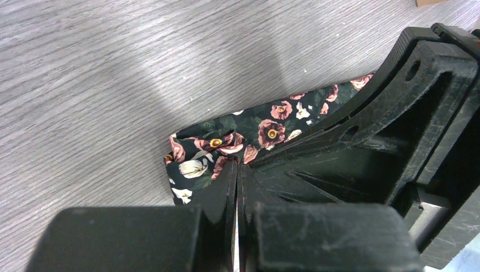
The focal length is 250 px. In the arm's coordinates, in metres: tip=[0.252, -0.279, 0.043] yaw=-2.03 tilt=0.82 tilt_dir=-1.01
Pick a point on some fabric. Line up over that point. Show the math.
Fabric: pixel (239, 136)
Spot straight below the gripper: (221, 158)
Error right in the picture ≈ 0.013 m
Error up in the picture ≈ 0.013 m
Picture right, in the arm's axes = (cos(yaw), sin(yaw)) = (cos(-2.03), sin(-2.03)) = (-0.443, -0.896)
Picture up, in the arm's axes = (-sin(yaw), cos(yaw)) = (0.896, -0.443)
Move = error right × picture right + error up × picture up = 0.013 × (-0.443, -0.896) + 0.013 × (0.896, -0.443) = (0.006, -0.017) m
Goal = tip + move = (0.252, -0.279) + (0.006, -0.017) = (0.258, -0.296) m
Length of the move = √(0.006² + (-0.017)²) = 0.018 m
Lined up before the move (within 0.02 m)? 0.018 < 0.02, so yes
